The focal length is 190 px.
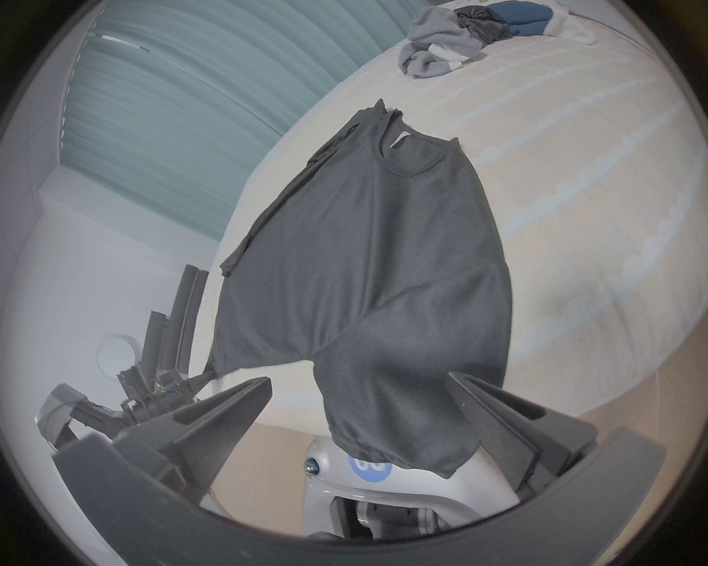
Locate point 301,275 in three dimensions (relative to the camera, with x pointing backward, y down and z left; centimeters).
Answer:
(-25.4, -1.0, 7.1)

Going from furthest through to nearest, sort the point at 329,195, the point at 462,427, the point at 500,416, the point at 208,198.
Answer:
the point at 208,198 → the point at 329,195 → the point at 462,427 → the point at 500,416

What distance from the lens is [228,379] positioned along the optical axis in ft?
1.05

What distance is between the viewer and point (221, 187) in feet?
5.16

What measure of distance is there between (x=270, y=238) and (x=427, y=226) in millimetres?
329

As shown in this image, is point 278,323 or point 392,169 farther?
point 278,323

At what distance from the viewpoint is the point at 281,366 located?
22.0 centimetres

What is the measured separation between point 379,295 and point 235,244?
0.66 metres

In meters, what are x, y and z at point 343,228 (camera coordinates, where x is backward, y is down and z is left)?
(-0.230, -0.067, 0.012)

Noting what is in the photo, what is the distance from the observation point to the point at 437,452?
0.09 meters

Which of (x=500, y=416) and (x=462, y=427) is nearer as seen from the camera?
(x=500, y=416)

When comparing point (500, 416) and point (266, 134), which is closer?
point (500, 416)

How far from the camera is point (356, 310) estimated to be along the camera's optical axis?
17.5 centimetres

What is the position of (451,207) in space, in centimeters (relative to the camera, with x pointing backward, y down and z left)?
(-14.8, -6.6, -8.5)

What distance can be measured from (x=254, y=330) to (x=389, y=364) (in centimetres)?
24.8

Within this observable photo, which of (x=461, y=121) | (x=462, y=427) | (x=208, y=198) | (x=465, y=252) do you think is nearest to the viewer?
(x=462, y=427)

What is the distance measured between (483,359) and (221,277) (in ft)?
2.49

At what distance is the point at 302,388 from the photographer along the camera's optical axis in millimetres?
188

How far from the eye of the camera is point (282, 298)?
10.46 inches

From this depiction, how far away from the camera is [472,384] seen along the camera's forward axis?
0.07 metres

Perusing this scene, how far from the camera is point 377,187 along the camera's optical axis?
216mm

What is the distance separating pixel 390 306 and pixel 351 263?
0.07 m

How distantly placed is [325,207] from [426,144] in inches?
6.52
